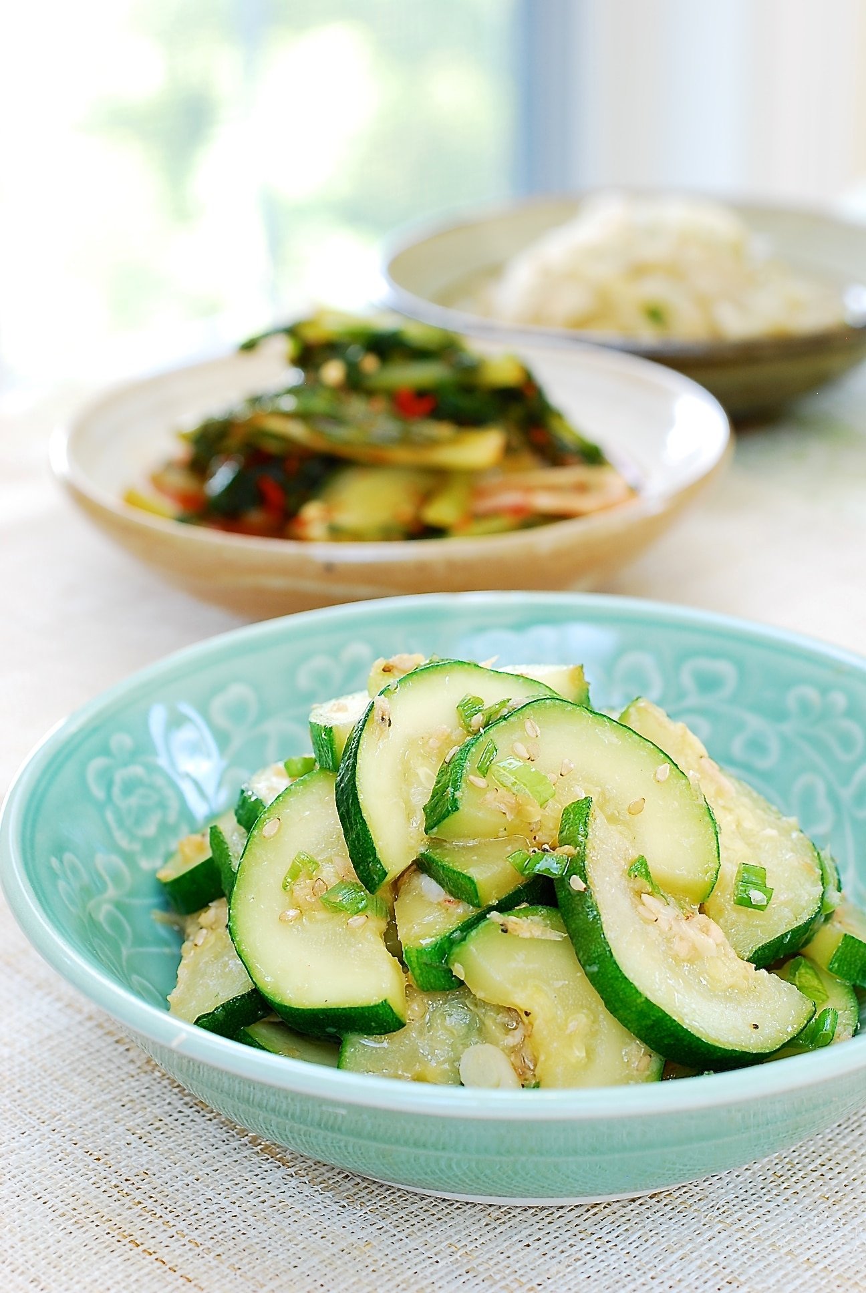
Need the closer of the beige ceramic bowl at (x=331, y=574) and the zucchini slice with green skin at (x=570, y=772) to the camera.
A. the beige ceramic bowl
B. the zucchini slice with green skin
B
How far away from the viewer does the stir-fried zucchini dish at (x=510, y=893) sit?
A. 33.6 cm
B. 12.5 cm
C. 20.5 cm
A
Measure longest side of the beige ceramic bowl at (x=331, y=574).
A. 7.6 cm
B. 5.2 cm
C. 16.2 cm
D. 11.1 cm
C
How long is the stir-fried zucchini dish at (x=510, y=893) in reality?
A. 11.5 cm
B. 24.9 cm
A
